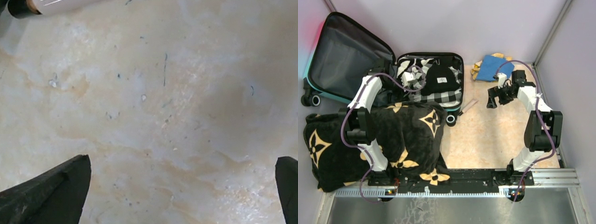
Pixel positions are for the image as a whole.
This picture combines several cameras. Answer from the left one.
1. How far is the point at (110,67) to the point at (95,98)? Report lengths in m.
0.030 m
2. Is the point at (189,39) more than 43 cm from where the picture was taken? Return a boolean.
False
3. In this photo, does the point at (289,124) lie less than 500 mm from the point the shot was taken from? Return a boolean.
True
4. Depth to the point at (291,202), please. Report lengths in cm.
12.1 cm
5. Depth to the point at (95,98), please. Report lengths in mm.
264 mm
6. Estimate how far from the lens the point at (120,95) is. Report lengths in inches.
10.0 in
